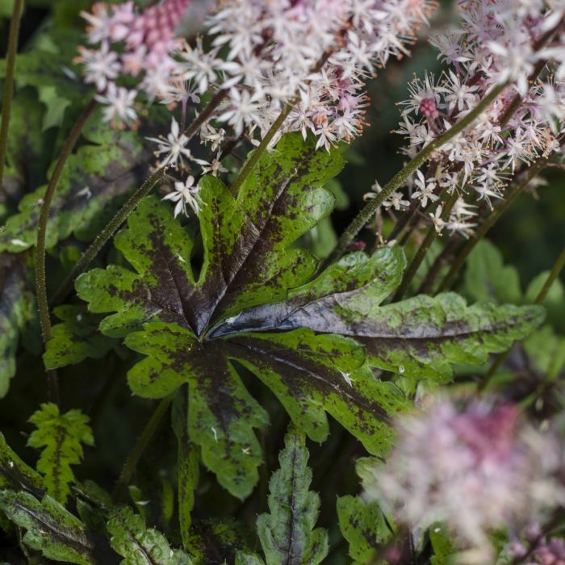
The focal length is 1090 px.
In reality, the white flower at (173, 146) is 10 millimetres wide.
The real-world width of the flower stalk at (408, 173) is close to 2 millimetres.
